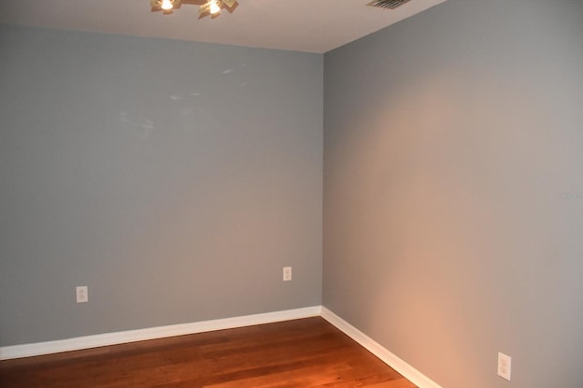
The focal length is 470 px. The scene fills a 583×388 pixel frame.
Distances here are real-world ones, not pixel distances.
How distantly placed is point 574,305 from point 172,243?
8.73ft

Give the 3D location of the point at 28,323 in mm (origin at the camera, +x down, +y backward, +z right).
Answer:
(899, -3270, -1822)

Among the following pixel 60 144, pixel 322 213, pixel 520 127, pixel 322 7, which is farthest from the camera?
pixel 322 213

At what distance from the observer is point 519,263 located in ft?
7.26

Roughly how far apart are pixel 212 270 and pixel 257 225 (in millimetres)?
504

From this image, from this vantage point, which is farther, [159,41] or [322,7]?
[159,41]

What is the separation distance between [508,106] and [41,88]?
290cm

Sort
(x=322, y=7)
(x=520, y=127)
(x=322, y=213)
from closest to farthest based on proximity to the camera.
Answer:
(x=520, y=127) → (x=322, y=7) → (x=322, y=213)

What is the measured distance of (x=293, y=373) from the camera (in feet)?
10.0

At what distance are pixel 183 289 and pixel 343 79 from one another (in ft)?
6.72

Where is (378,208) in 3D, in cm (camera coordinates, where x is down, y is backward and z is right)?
(10, -327, 61)

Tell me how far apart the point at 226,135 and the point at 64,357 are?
196cm

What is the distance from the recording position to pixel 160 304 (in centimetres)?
362

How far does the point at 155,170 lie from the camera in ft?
11.6

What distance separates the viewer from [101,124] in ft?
11.0

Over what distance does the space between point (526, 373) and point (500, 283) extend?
16.5 inches

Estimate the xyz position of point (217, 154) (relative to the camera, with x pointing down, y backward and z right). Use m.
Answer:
(-0.31, -3.70, -0.58)

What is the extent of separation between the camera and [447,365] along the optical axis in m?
2.68

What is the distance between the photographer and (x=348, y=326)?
370cm

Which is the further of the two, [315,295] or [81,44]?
[315,295]

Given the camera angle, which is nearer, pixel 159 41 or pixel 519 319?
pixel 519 319

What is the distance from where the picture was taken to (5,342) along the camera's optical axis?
3.21 metres

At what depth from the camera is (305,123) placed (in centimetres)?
397
